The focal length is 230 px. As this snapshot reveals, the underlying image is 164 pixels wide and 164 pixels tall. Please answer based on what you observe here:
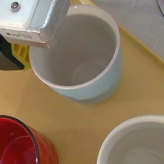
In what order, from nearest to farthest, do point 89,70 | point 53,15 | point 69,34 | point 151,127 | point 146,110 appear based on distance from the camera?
1. point 53,15
2. point 151,127
3. point 69,34
4. point 146,110
5. point 89,70

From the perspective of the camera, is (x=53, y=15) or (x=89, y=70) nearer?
(x=53, y=15)

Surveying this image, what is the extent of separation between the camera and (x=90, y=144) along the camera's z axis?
0.282m

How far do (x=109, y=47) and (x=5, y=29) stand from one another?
5.38 inches

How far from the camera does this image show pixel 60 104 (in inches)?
12.04

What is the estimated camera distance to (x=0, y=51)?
0.627ft

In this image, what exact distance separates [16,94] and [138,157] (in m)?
0.177

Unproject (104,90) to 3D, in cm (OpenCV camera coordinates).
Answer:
(2.0, 0.8, 23.0)

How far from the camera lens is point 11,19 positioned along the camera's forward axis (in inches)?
5.51

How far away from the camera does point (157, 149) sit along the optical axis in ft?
0.837

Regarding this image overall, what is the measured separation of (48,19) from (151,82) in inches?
7.49

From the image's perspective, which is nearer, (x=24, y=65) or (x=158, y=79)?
(x=24, y=65)

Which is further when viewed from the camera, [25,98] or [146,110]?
[25,98]

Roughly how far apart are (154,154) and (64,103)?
0.120 m

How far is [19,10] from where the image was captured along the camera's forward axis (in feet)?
0.461

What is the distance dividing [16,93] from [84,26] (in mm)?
140

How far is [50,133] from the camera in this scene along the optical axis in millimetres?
295

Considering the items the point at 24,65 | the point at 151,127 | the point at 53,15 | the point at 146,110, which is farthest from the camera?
the point at 146,110

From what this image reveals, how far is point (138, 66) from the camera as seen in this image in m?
0.305

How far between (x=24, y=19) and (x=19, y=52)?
0.266ft

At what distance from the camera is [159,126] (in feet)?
0.627

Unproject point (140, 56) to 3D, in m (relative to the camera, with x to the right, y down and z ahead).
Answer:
(0.071, -0.031, 0.308)

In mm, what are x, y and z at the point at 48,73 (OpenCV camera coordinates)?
(-35, -9, 239)
